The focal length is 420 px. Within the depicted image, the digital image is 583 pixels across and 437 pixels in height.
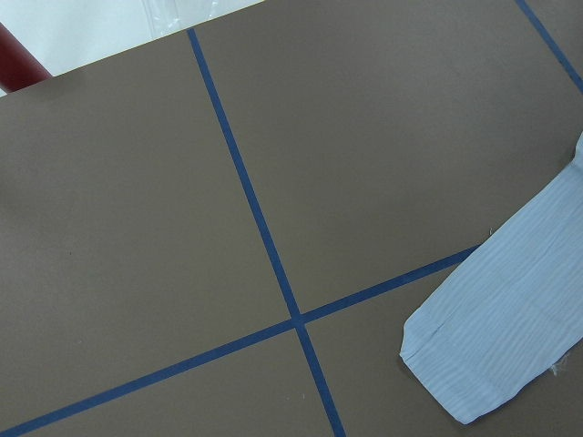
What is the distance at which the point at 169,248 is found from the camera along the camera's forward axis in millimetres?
465

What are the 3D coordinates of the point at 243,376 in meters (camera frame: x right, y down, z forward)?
(-0.048, 0.154, 0.420)

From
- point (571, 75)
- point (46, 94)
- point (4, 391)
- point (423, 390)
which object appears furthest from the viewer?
point (46, 94)

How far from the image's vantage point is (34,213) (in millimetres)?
490

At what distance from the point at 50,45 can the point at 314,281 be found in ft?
1.923

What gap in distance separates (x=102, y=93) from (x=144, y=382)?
353 millimetres

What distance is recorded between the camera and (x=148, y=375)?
1.400ft

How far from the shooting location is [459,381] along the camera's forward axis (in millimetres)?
403

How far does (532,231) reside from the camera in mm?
441

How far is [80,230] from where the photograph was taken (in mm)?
479

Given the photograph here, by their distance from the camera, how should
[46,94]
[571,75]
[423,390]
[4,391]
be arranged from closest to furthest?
1. [423,390]
2. [4,391]
3. [571,75]
4. [46,94]

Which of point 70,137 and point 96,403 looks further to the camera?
point 70,137

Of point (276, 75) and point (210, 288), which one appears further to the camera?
point (276, 75)

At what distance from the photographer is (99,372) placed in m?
0.431

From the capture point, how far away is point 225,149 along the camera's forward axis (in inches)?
19.56

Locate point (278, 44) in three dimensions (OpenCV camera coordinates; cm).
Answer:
(-1.7, -22.4, 53.6)

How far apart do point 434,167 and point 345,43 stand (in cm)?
19.6

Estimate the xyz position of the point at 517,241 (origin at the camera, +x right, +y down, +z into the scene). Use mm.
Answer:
(234, 21, 439)

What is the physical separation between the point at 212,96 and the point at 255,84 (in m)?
0.054

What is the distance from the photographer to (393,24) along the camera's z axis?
532mm

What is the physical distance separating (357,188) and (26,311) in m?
0.383

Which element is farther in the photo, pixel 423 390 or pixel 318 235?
pixel 318 235

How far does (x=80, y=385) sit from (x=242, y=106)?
35.3 cm
